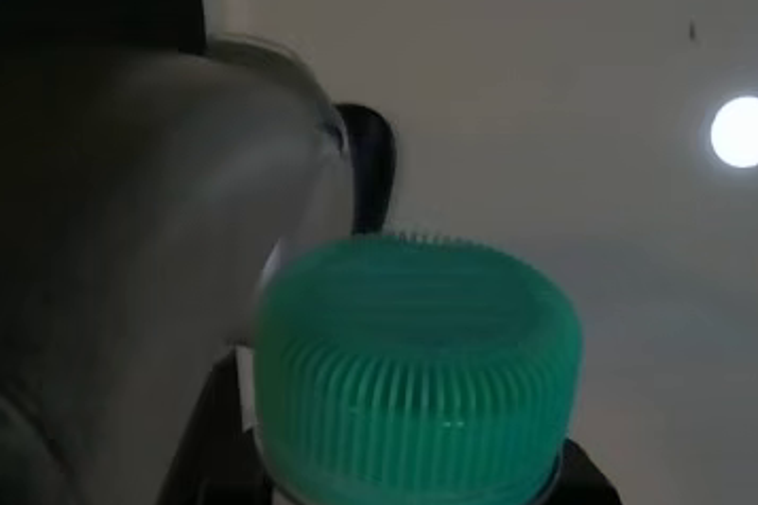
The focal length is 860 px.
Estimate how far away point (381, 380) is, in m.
0.068
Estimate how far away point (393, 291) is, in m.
0.077
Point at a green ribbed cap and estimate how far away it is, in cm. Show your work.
Location: (415, 361)
Opposite edges: (256, 372), (571, 403)
Apparent size = √((571 − 256)² + (403 − 372)²) = 317 px
Actual size ≈ 2.7 cm
Distance = focal length × actual size ÷ apparent size = 860 × 2.7 ÷ 317 = 7.3 cm
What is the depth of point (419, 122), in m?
0.636
